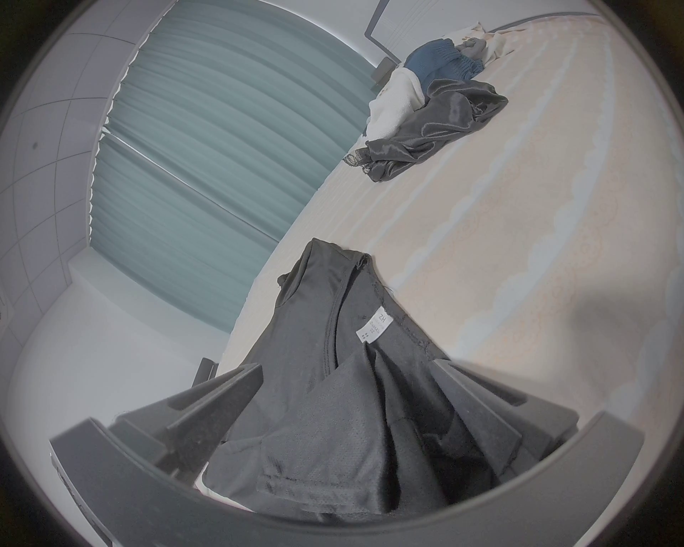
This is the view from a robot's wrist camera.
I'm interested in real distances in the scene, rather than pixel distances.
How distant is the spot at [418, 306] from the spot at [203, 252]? 2.11m.
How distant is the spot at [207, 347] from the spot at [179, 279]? 0.94m.
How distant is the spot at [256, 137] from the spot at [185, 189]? 0.81m.
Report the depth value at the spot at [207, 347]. 1.98m.
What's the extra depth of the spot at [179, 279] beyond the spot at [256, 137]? 0.56m.
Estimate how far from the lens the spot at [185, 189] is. 1.26m.
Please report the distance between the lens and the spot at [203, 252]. 1.62m.
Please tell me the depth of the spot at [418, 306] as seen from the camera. 0.12m.
